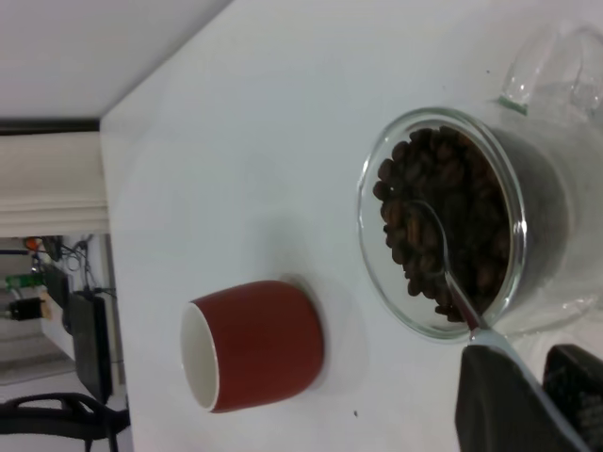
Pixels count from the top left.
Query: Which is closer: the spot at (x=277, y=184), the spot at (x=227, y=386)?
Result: the spot at (x=227, y=386)
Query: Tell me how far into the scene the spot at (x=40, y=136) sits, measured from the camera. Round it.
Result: 94 cm
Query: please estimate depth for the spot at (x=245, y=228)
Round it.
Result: 53 cm
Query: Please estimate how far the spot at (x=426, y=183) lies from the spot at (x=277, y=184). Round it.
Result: 25 cm
